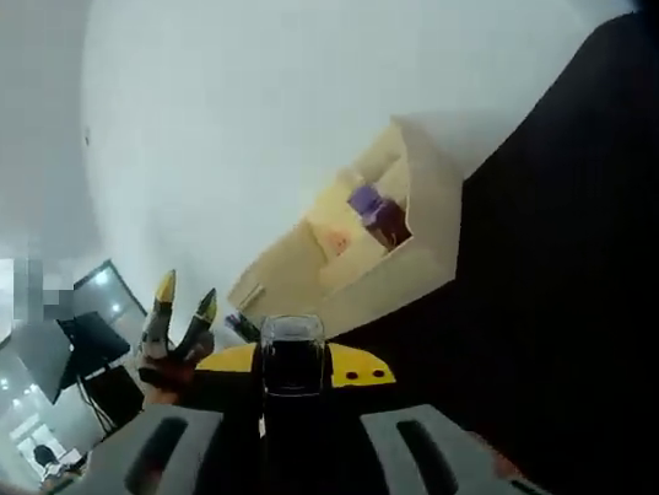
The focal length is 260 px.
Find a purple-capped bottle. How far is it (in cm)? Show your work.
Position in the image: (382, 216)
Opposite edges: (366, 229), (394, 201)
Apparent size = √((394 - 366)² + (229 - 201)²) = 40 px
Physical size ≈ 3.7 cm
Distance = focal length × physical size / apparent size = 260 × 3.7 / 40 = 24.1 cm
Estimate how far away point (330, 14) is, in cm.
30.5
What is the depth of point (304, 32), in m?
0.342
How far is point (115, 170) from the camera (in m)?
1.037
